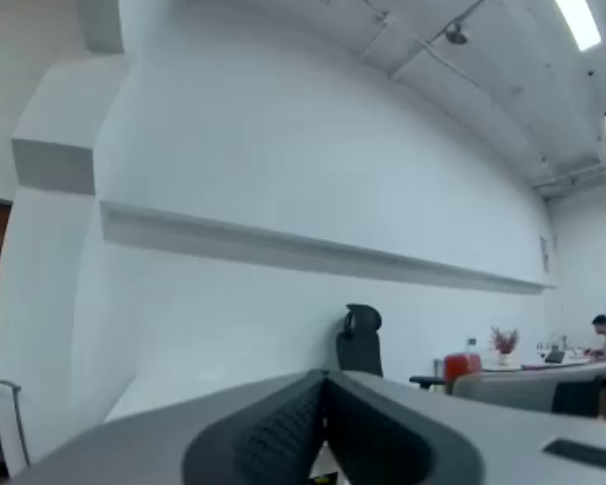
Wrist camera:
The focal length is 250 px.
point [159, 356] range from camera	0.98 m
point [312, 248] → point [159, 356] length	0.92 m
point [521, 294] → point [529, 266] length	0.36 m
